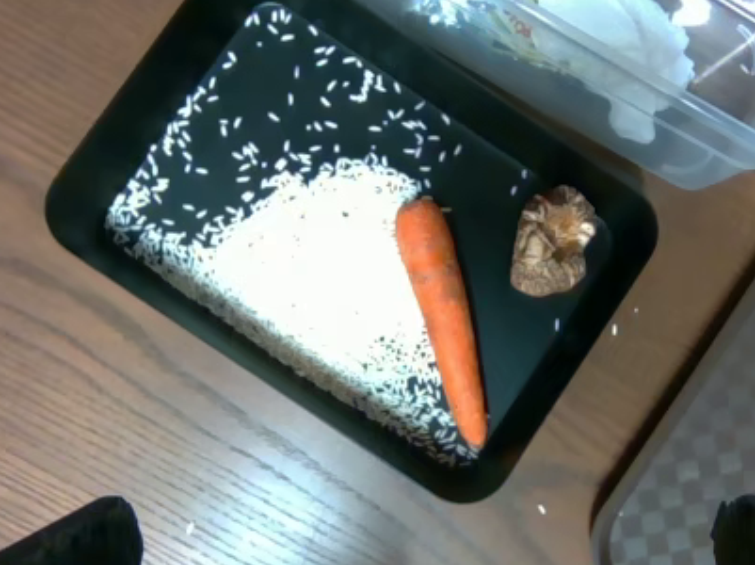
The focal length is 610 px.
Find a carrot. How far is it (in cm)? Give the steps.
Location: (420, 228)
Edges: (412, 202), (486, 435)
Size in pixels = √((486 − 412)² + (435 − 202)²) = 244 px
Real size ≈ 13.2 cm
Distance = focal length × real size ÷ size in pixels = 610 × 13.2 ÷ 244 = 33.0 cm
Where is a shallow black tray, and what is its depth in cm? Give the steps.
Location: (522, 343)
Edges: (133, 72), (577, 368)
Size in pixels = √((577 − 133)² + (368 − 72)²) = 534 px
Real size ≈ 28.1 cm
Distance = focal length × real size ÷ size in pixels = 610 × 28.1 ÷ 534 = 32.1 cm
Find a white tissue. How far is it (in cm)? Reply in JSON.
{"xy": [646, 31], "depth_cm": 33.4}
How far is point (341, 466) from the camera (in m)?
0.345
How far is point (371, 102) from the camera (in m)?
0.354
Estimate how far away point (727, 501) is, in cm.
34.6
